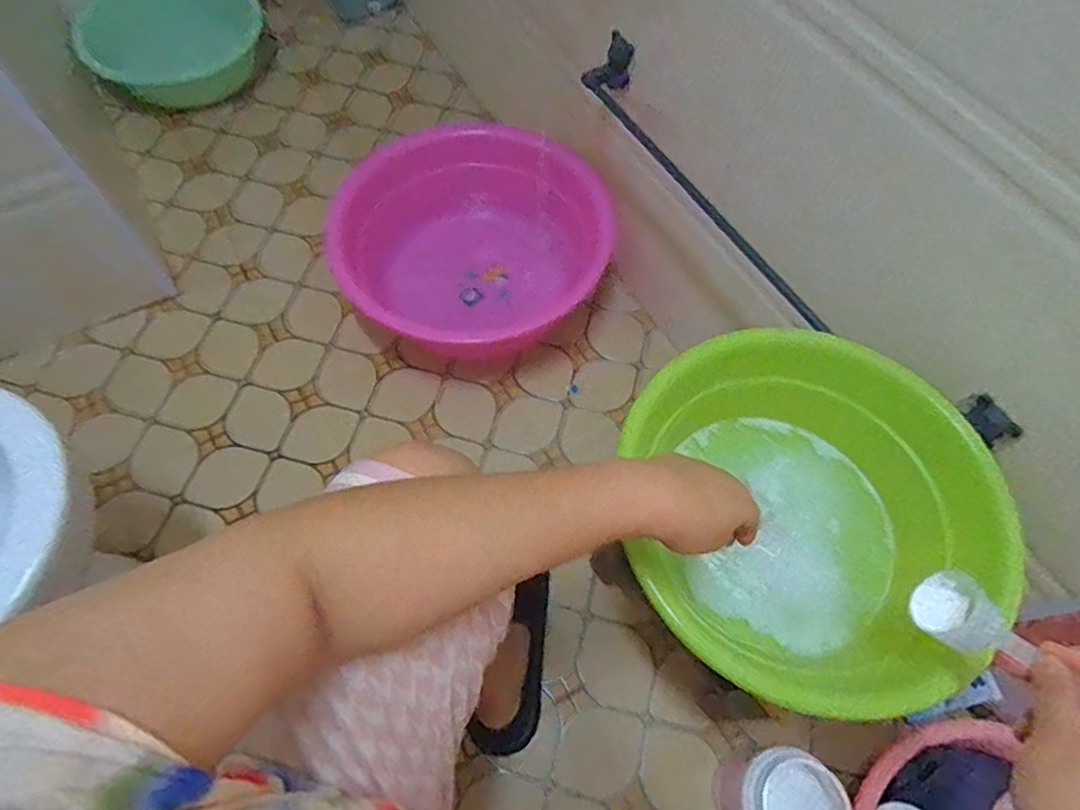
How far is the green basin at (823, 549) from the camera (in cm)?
58.2
